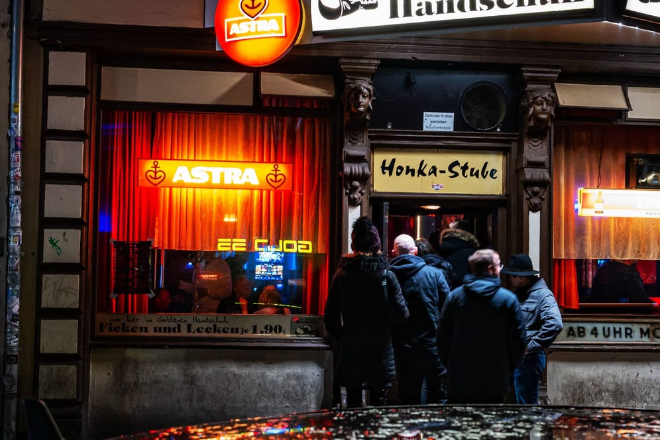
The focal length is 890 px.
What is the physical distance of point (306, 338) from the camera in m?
8.75

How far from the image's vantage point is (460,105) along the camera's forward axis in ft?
29.5

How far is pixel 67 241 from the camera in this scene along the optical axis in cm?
837

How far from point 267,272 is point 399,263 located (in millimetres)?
1867

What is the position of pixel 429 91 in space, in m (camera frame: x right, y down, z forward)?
(1.01, -1.29, 9.00)

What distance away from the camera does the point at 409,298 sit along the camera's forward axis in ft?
24.4

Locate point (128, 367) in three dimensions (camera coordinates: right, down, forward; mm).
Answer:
(-1946, 1422, 8560)

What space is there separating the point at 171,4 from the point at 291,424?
7.02 metres

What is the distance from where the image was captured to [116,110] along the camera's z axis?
29.0ft

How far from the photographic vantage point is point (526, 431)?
2011 millimetres

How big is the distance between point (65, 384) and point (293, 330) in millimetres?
2213

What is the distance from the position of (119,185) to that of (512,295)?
431 centimetres

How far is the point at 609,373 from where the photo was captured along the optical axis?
8.90m

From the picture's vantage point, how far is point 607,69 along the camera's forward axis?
909 cm

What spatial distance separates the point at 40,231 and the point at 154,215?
1.11m

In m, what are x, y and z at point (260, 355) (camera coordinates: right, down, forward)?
(-0.68, 1.32, 8.64)

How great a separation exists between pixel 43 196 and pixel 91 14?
1.78m

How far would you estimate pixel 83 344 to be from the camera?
8423mm
